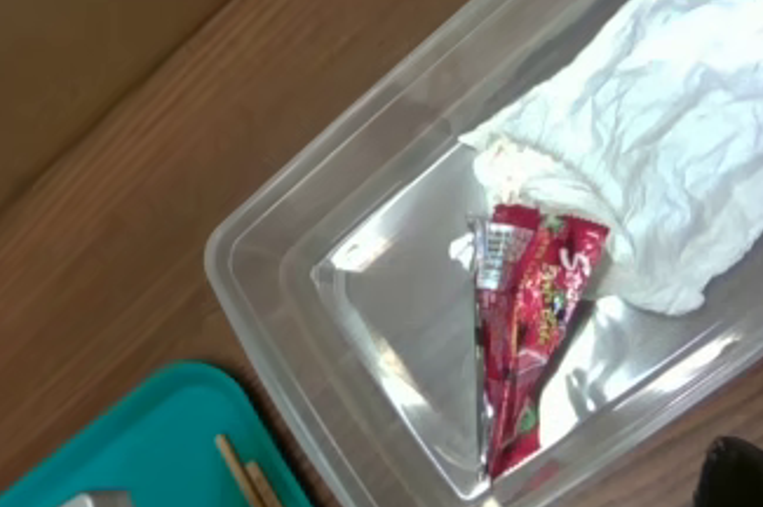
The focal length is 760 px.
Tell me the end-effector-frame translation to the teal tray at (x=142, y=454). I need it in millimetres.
left by 121 millimetres, then down by 282 millimetres, then forward by 303 millimetres
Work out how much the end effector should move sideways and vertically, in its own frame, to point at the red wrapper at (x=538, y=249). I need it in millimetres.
right by 100 millimetres, then down by 104 millimetres
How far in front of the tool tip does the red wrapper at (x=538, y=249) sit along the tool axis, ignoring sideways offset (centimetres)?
25.0 centimetres
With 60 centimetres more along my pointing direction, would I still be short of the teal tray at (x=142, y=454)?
no
